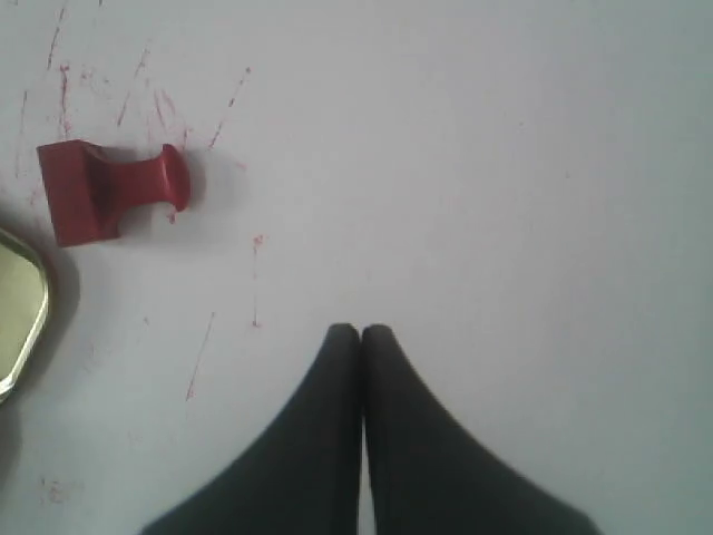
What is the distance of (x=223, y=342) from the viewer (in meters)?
0.245

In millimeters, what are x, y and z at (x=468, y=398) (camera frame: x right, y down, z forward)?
(49, 66, 238)

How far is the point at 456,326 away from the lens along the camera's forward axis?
9.35 inches

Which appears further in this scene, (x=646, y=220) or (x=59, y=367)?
(x=59, y=367)

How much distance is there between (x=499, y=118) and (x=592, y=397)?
0.406 ft

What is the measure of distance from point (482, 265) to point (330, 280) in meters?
0.066

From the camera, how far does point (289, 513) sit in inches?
2.42

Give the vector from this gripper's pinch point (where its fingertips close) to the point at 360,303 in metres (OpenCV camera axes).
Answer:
(0.003, -0.006, 0.120)

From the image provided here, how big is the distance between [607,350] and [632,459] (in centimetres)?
4.7

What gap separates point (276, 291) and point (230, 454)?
3.00 inches

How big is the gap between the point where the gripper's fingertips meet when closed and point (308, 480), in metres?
0.051

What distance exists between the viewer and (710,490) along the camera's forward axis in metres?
0.231

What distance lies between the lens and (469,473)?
2.73 inches

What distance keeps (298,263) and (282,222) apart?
0.064ft

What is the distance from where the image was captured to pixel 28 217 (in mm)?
249

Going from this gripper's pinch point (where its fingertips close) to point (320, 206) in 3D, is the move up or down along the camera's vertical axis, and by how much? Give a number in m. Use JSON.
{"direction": "up", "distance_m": 0.049}

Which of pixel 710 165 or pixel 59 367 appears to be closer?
pixel 710 165

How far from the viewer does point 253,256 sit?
24.3 cm

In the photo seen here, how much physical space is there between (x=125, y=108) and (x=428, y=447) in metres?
0.220

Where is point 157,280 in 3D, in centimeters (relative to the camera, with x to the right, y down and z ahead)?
(-8.8, 1.6, 24.6)

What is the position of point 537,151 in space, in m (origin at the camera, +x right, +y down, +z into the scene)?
(0.076, -0.040, 0.232)

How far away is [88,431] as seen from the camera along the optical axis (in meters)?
0.252

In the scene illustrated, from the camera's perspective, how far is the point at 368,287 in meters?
0.240

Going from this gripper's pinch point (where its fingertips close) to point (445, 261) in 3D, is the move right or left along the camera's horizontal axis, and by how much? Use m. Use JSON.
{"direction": "right", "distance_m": 0.039}
